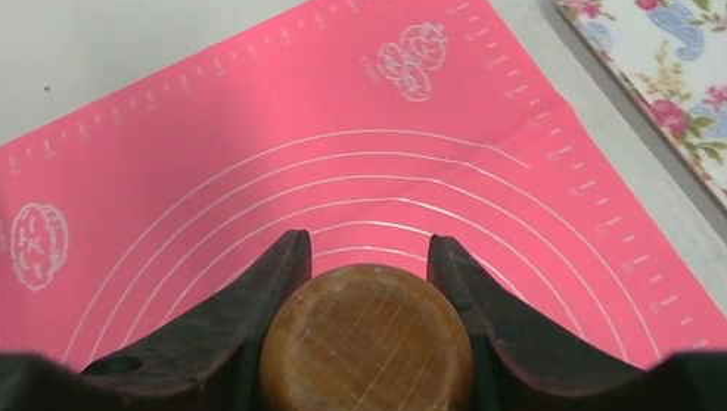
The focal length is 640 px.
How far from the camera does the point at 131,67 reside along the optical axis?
1.130 ft

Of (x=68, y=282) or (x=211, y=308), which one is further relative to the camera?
(x=68, y=282)

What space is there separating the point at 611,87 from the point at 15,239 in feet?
0.96

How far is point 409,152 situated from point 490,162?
38mm

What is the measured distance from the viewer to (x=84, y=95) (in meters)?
0.34

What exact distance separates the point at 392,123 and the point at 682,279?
143 millimetres

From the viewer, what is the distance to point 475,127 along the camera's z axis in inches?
11.71

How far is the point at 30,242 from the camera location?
0.31 metres

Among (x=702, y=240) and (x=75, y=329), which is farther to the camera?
(x=75, y=329)

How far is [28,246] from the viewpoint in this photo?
311 mm

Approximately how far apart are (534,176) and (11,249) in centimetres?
24.9

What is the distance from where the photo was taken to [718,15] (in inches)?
11.65

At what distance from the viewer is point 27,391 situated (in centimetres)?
3.8

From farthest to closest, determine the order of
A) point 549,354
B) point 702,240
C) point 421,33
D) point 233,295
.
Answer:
1. point 421,33
2. point 702,240
3. point 233,295
4. point 549,354

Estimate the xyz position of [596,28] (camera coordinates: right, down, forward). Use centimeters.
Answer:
(11.4, -8.6, 30.5)

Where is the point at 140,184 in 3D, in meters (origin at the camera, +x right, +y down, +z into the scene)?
(-0.108, -0.010, 0.315)

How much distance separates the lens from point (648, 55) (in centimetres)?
29.5
